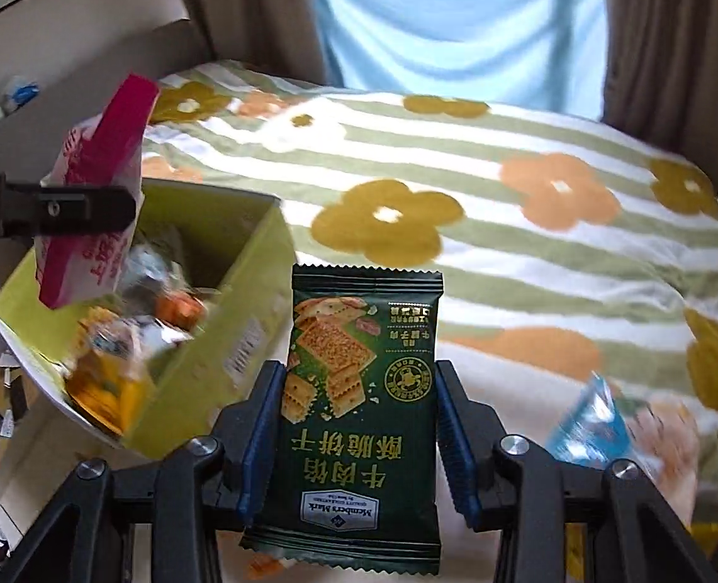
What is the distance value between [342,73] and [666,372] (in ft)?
5.08

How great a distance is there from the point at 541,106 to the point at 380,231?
95.4 cm

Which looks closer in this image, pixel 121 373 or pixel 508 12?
pixel 121 373

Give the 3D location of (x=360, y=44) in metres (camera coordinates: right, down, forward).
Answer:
(0.011, -0.976, 1.309)

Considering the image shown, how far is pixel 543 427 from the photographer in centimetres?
29.6

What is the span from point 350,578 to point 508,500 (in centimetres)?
25.1

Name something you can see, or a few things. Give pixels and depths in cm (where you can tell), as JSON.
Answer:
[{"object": "striped flowered cover", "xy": [543, 236], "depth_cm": 69.1}, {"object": "yellow-green box", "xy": [228, 324], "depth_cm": 29.5}, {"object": "dark green cracker packet", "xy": [360, 412], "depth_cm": 10.6}, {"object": "curtained window", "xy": [455, 16]}]

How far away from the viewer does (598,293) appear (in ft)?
1.94

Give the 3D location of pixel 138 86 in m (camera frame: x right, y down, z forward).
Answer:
(-0.098, -0.090, 0.133)

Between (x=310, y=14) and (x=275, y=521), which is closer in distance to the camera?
(x=275, y=521)

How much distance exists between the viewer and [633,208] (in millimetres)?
700

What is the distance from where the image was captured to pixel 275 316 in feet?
1.22

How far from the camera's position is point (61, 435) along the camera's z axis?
1.069ft

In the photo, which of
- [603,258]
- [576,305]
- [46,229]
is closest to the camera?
[46,229]

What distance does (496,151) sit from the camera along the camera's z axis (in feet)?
2.85

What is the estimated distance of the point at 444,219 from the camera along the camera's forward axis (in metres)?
0.75

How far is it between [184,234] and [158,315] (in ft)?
0.49

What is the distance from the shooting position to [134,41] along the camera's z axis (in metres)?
1.08
